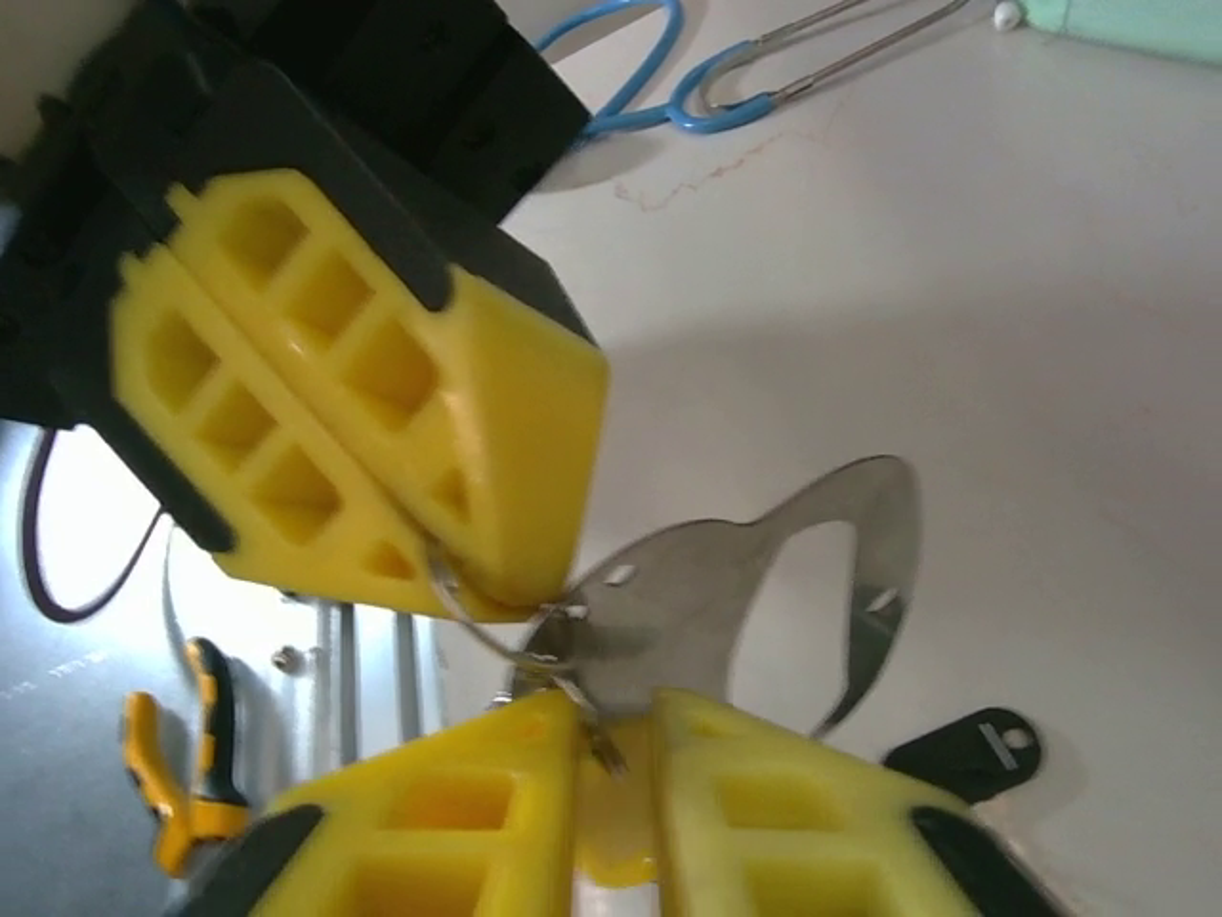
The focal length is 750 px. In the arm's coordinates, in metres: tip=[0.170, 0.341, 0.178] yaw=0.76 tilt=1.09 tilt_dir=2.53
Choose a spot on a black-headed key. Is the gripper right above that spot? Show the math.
Black-headed key: at (974, 746)
Going straight down, the gripper lands at: (618, 726)
Offset right in the picture ≈ 0.054 m
Offset up in the picture ≈ 0.029 m, after correcting for the viewing angle (in raw pixels, the point is below the landing spot)
Picture right, in the arm's axes = (cos(yaw), sin(yaw)) = (cos(0.76), sin(0.76)) = (0.725, 0.689)
Picture up, in the arm's axes = (-sin(yaw), cos(yaw)) = (-0.689, 0.725)
Move = offset right × picture right + offset up × picture up = 0.054 × (0.725, 0.689) + 0.029 × (-0.689, 0.725) = (0.019, 0.058) m
Target = tip + move = (0.170, 0.341) + (0.019, 0.058) = (0.189, 0.399) m
Distance to move = √(0.019² + 0.058²) = 0.061 m
Lined up (within 0.02 m)? 0.061 ≥ 0.02, so no
